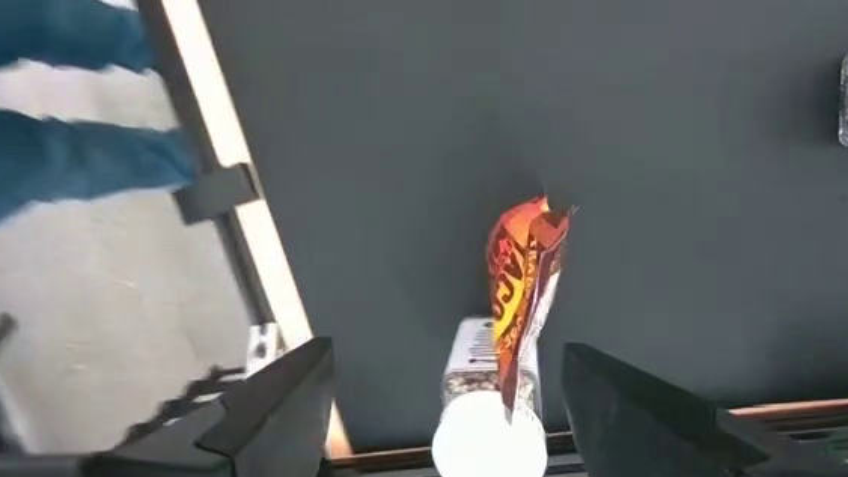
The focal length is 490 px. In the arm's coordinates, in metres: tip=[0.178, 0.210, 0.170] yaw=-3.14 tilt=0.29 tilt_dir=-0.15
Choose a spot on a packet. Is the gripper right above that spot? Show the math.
Packet: at (524, 294)
Going straight down, the gripper lands at: (504, 235)
Gap right in the picture ≈ 0.012 m
Gap up in the picture ≈ -0.013 m
Picture right, in the arm's axes = (cos(yaw), sin(yaw)) = (cos(-3.14), sin(-3.14)) = (-1.000, -0.002)
Picture up, in the arm's axes = (-sin(yaw), cos(yaw)) = (0.002, -1.000)
Move = gap right · picture right + gap up · picture up = 0.012 · (-1.000, -0.002) + (-0.013) · (0.002, -1.000) = (-0.012, 0.013) m
Goal = tip + move = (0.178, 0.210) + (-0.012, 0.013) = (0.166, 0.223) m
Distance to move = √((-0.012)² + 0.013²) = 0.018 m
Lined up (within 0.02 m)? 0.018 < 0.02, so yes
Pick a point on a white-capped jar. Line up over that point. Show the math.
White-capped jar: at (493, 438)
Going straight down, the gripper lands at: (504, 235)
Gap right in the picture ≈ 0.006 m (measured in the arm's xy plane; from this camera angle, the point appears left of the landing spot)
Gap up in the picture ≈ -0.068 m
Picture right, in the arm's axes = (cos(yaw), sin(yaw)) = (cos(-3.14), sin(-3.14)) = (-1.000, -0.002)
Picture up, in the arm's axes = (-sin(yaw), cos(yaw)) = (0.002, -1.000)
Move = gap right · picture right + gap up · picture up = 0.006 · (-1.000, -0.002) + (-0.068) · (0.002, -1.000) = (-0.006, 0.068) m
Goal = tip + move = (0.178, 0.210) + (-0.006, 0.068) = (0.172, 0.278) m
Distance to move = √((-0.006)² + 0.068²) = 0.068 m
Lined up before moving (within 0.02 m)? 0.068 ≥ 0.02, so no
